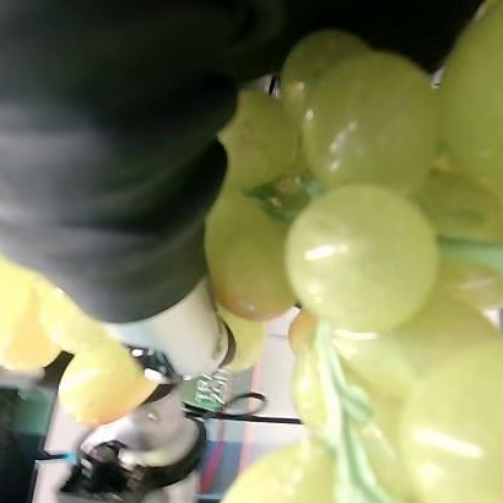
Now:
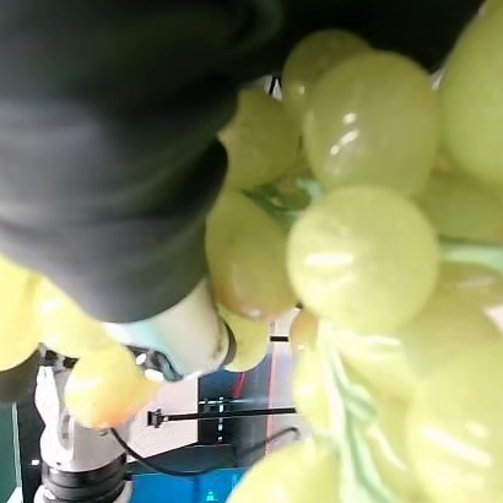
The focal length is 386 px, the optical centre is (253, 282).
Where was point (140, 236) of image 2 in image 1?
on the gripper
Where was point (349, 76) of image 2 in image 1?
moved
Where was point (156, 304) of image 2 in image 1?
on the gripper
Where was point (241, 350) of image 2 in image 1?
on the gripper
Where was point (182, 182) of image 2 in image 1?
on the gripper
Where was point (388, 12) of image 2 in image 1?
on the gripper
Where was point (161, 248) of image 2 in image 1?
on the gripper
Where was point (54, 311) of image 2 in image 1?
out of view
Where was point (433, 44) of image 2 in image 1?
on the gripper
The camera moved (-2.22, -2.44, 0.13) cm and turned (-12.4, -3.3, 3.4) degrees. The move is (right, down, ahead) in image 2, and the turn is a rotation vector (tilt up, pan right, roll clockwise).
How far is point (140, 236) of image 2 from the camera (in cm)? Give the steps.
Same point in image 1: it moves with the camera, so can't triangulate
Depth ~ 6.3 cm
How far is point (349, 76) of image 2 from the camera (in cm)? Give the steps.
Same point in image 1: it moved, so can't triangulate
Depth ~ 6.8 cm
